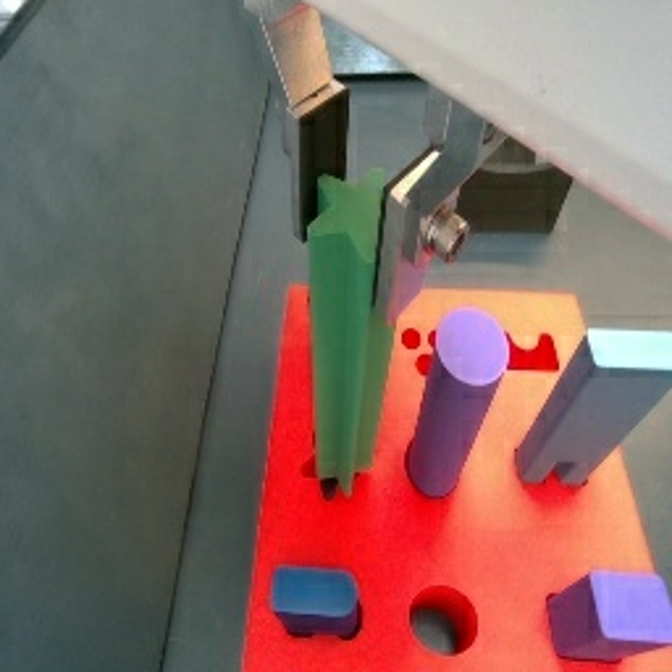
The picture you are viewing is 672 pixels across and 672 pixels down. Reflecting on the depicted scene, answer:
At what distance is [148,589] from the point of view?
26.6cm

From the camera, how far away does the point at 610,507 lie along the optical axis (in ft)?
0.82

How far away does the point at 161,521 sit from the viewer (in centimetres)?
28.5

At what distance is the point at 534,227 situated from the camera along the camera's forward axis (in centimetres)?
42.2

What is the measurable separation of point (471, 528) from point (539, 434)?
0.06 m

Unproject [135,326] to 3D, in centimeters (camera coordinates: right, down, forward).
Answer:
(-14.7, -0.7, 31.2)

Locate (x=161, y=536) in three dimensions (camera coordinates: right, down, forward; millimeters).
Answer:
(-115, 103, 282)

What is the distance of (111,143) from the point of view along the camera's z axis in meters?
0.34

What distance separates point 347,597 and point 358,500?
2.89 inches

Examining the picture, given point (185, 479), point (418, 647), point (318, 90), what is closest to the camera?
point (318, 90)

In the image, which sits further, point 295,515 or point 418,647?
point 295,515

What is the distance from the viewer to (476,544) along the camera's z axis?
24.3 cm

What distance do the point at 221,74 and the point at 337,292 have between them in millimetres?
416

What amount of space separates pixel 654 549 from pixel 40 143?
1.606 feet

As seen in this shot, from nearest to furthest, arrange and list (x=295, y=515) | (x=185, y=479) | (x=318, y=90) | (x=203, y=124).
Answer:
(x=318, y=90), (x=295, y=515), (x=185, y=479), (x=203, y=124)

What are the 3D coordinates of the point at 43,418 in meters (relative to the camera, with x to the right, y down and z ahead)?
(-0.175, 0.037, 0.250)

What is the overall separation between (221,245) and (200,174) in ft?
0.20

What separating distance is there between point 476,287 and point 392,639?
0.26 metres

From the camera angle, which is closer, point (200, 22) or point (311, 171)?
point (311, 171)

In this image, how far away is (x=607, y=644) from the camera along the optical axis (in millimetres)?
184

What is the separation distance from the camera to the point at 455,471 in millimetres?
234

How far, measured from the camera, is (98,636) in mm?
239

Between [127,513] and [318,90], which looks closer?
[318,90]
